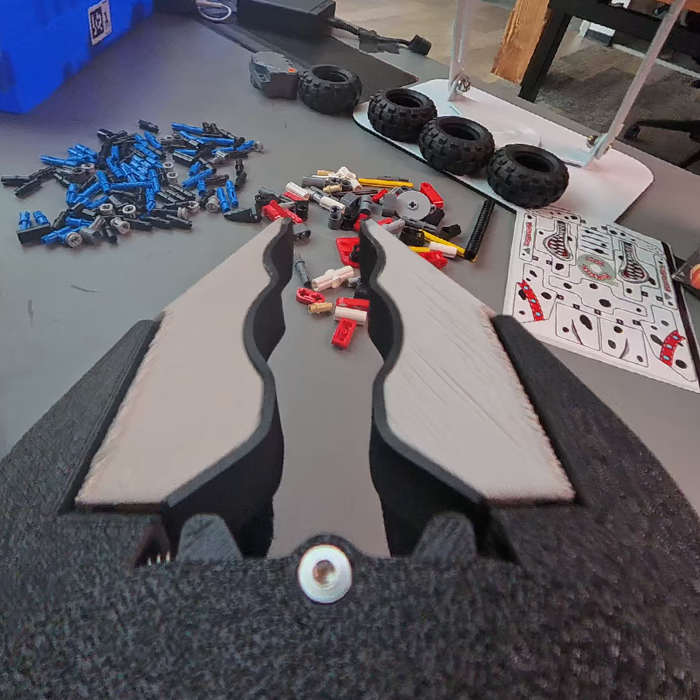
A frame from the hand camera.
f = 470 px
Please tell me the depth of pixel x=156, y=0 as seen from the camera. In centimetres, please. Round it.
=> Maybe 46 centimetres.
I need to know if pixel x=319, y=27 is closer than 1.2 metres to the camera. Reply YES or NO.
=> YES
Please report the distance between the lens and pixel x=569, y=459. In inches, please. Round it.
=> Depth: 3 inches.
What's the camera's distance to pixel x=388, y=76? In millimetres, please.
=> Depth: 448 millimetres.
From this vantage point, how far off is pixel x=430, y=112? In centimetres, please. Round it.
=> Its depth is about 35 centimetres.
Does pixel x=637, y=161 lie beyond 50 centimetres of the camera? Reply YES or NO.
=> NO
